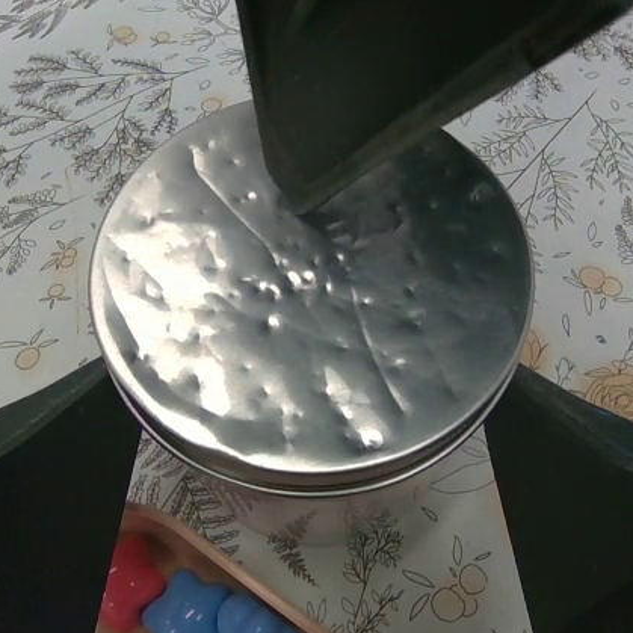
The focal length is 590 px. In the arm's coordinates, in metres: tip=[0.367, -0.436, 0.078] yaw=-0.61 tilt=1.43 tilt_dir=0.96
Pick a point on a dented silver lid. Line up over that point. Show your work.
Dented silver lid: pixel (299, 318)
Where the gripper would land: (313, 364)
Gap right in the image ≈ -0.003 m
Gap up in the image ≈ -0.013 m (measured in the arm's xy plane; from this camera angle, the point appears above the landing spot)
Image right, in the arm's axes = (cos(yaw), sin(yaw)) = (cos(-0.61), sin(-0.61)) = (0.820, -0.573)
Image up, in the arm's axes = (-sin(yaw), cos(yaw)) = (0.573, 0.820)
Move = gap right × image right + gap up × image up = -0.003 × (0.820, -0.573) + (-0.013) × (0.573, 0.820) = (-0.010, -0.009) m
New position = tip + move = (0.367, -0.436) + (-0.010, -0.009) = (0.357, -0.445) m
Distance to move = √((-0.010)² + (-0.009)²) = 0.013 m
Lined up already (within 0.02 m)? 0.013 < 0.02, so yes
